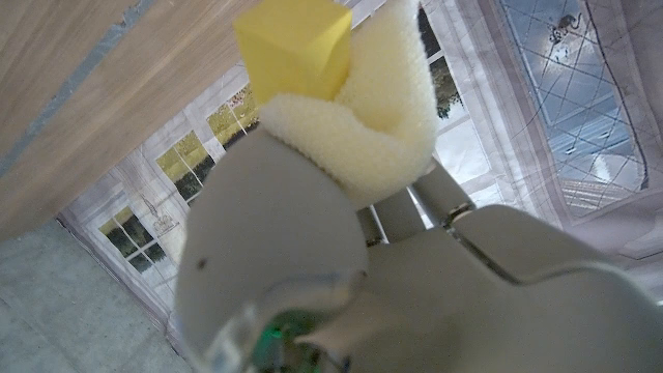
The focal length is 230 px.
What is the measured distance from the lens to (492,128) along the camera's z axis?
0.454 meters

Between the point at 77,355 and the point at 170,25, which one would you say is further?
the point at 77,355

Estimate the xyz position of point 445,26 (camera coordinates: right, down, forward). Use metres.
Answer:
(0.228, -0.291, 0.439)

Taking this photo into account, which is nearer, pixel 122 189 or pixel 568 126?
pixel 568 126

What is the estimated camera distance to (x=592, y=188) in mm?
452

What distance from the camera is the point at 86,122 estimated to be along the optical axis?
1.251 feet

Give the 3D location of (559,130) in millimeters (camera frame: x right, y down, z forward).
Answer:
(442, -109, 437)

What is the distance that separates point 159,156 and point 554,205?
0.930m

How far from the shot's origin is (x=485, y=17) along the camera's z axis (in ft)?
1.397

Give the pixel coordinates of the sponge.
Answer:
(347, 104)

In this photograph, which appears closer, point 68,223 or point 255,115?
point 255,115

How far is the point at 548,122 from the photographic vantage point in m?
0.438

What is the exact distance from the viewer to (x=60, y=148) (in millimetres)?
407

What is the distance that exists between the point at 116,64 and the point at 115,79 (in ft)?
0.103

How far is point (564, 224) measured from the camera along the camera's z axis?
18.97 inches

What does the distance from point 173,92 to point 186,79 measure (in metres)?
0.046

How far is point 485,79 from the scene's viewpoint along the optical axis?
1.454 ft

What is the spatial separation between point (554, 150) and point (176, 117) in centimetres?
82.0
